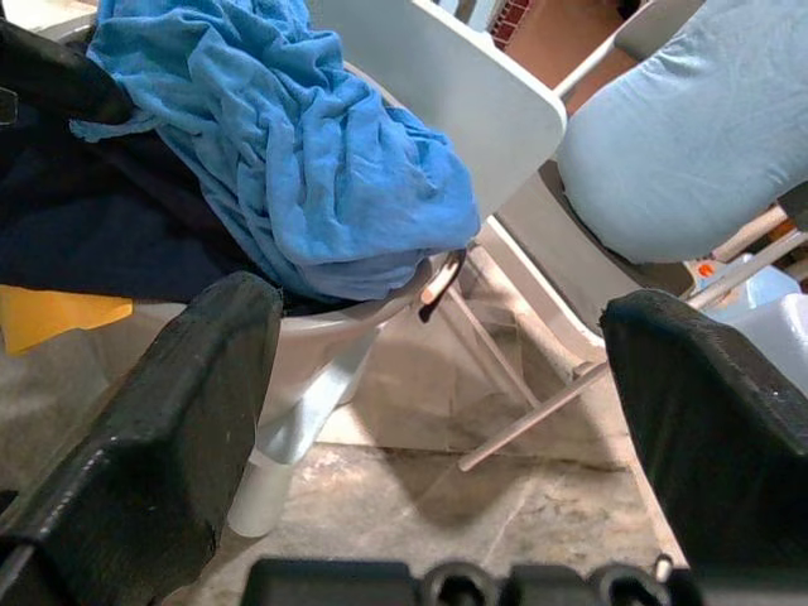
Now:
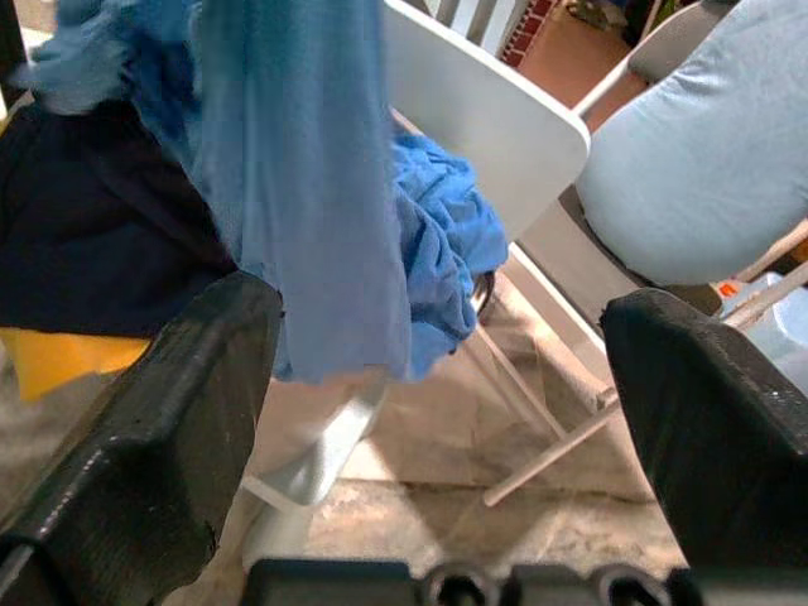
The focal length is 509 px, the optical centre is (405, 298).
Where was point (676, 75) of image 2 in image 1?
[659, 54]
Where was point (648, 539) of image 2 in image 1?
[614, 504]
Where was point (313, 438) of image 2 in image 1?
[293, 401]
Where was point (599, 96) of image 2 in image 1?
[583, 73]
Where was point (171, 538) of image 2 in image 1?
on the gripper
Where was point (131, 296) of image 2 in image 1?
[115, 257]
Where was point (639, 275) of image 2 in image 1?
[615, 253]
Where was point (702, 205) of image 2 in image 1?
[678, 185]
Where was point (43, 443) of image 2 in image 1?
[28, 403]
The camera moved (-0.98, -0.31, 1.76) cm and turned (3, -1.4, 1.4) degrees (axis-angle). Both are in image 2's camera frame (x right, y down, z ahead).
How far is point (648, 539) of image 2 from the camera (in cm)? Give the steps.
In image 1: (614, 504)
Lens distortion: small
Corrected for the turn = (614, 504) rotated by (-3, 1.4, -1.4) degrees = (639, 533)
Parallax in x = 639 - 648 = -9 px, too small to triangulate
Depth ≈ 101.0 cm
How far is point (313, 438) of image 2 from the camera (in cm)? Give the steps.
In image 1: (293, 401)
Lens distortion: small
Corrected for the turn = (293, 401) rotated by (-3, 1.4, -1.4) degrees = (308, 431)
Parallax in y = 431 - 438 = -7 px, too small to triangulate
Depth ≈ 57.1 cm
